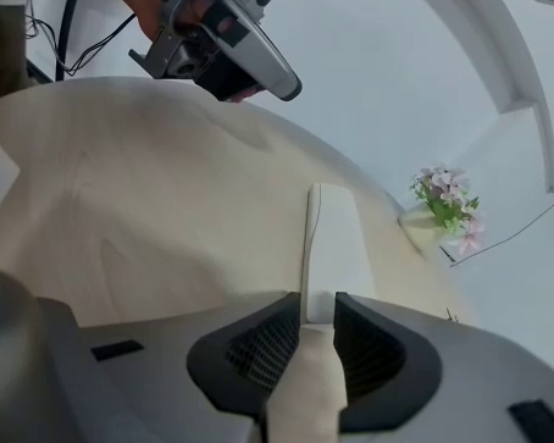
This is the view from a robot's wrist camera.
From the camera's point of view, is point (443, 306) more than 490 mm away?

No

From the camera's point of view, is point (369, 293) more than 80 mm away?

Yes

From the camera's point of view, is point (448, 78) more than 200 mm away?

Yes

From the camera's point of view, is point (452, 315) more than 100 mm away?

Yes

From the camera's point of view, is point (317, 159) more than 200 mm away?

Yes

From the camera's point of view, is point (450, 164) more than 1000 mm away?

No

